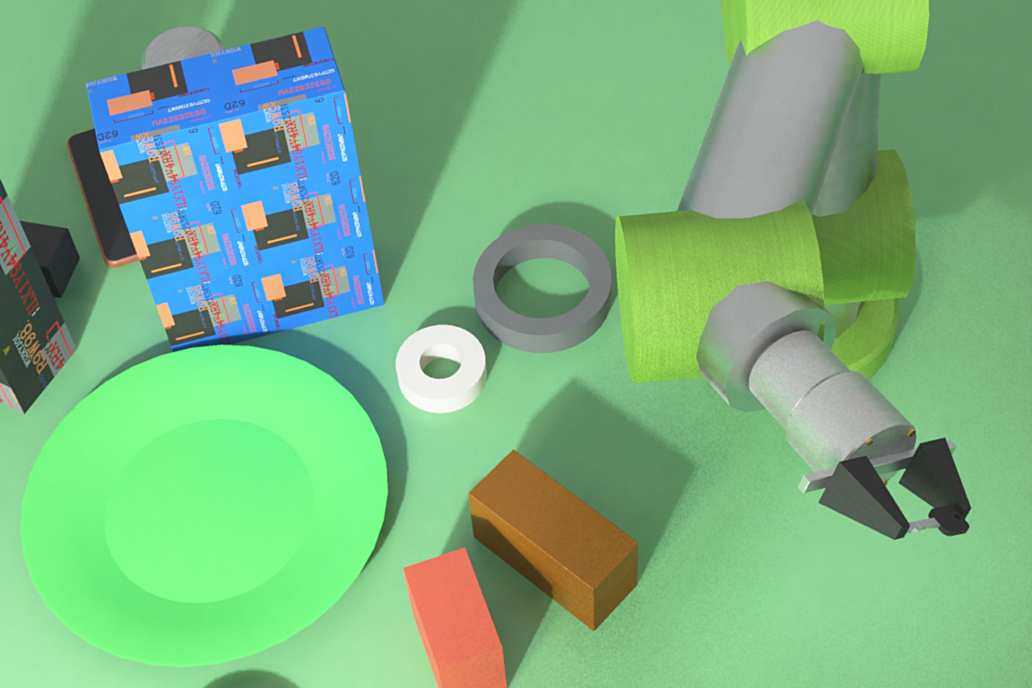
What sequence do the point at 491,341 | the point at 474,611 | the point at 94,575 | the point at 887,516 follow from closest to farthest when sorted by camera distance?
the point at 887,516
the point at 474,611
the point at 94,575
the point at 491,341

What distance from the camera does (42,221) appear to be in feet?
4.659

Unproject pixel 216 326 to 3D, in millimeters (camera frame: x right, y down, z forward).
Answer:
(-228, -13, 1318)

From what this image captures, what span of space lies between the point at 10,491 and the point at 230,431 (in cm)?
16.6

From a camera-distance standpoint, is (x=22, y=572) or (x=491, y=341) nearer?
(x=22, y=572)

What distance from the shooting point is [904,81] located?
4.812ft

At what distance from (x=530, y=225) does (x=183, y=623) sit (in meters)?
0.412

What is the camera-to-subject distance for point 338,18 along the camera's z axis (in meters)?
1.538

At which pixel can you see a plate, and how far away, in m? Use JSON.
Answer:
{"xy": [204, 505], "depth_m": 1.256}

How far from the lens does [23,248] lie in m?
1.230

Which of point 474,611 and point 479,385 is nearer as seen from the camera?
point 474,611

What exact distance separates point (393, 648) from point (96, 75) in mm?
618

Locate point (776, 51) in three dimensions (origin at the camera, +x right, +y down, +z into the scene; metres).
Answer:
(0.164, -0.185, 1.091)

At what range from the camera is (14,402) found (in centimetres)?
130.3

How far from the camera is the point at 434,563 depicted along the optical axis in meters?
1.148

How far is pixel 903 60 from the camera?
112.2cm

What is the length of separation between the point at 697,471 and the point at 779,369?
0.253 m

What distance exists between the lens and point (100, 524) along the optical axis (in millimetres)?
1250
